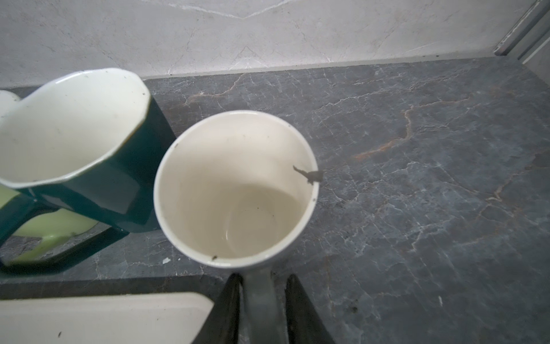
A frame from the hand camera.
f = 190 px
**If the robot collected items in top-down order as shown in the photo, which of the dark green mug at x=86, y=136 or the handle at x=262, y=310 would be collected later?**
the handle

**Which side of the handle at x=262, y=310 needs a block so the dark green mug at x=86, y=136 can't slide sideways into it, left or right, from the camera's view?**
left

